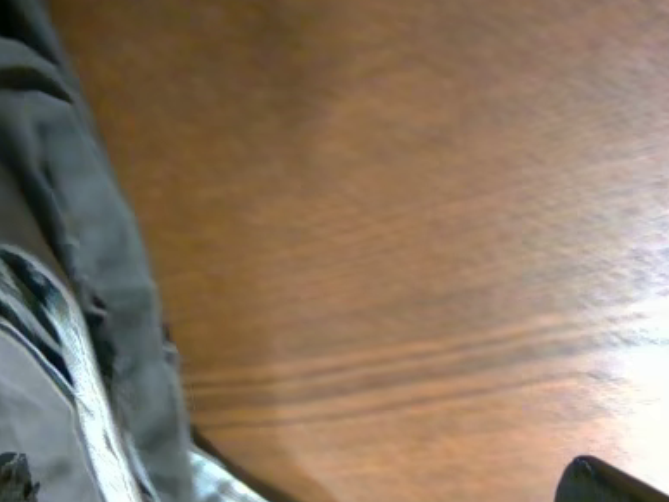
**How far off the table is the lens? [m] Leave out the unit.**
0.166

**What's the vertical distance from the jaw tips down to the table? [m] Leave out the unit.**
0.099

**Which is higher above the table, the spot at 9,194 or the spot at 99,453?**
spot at 99,453

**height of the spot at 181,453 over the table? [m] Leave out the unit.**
0.021

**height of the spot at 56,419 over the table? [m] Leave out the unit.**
0.031

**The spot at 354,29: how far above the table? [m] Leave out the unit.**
0.000

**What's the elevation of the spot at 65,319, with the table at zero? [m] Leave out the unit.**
0.044

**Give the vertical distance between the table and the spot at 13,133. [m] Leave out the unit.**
0.019

